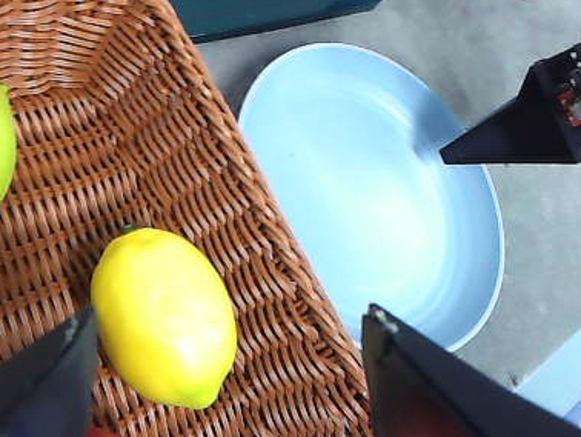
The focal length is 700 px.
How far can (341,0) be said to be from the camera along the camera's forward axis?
0.495 m

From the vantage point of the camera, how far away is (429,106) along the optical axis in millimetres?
492

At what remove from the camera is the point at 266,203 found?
0.329 metres

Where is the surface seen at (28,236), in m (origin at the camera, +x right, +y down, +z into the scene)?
(-0.120, 0.008, 0.313)

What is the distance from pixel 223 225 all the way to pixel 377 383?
0.714 ft

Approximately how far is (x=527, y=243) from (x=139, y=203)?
305 millimetres

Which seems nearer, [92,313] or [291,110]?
[92,313]

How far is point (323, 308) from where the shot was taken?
0.323 meters

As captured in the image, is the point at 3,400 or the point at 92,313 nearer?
the point at 3,400

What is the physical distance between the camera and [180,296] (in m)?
0.281

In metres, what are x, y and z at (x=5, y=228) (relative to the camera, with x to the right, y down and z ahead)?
(-0.129, 0.005, 0.308)

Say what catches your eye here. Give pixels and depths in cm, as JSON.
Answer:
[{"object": "lemon", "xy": [166, 316], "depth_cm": 27.6}, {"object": "basket", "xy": [235, 203], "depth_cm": 33.2}]

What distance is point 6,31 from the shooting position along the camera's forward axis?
11.96 inches

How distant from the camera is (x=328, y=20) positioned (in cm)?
49.0

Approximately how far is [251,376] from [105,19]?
18.9 centimetres

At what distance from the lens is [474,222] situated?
481mm

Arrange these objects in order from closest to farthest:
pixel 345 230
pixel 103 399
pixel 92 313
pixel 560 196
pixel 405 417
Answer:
pixel 405 417, pixel 92 313, pixel 103 399, pixel 345 230, pixel 560 196

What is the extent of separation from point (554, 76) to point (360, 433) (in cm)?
23.2
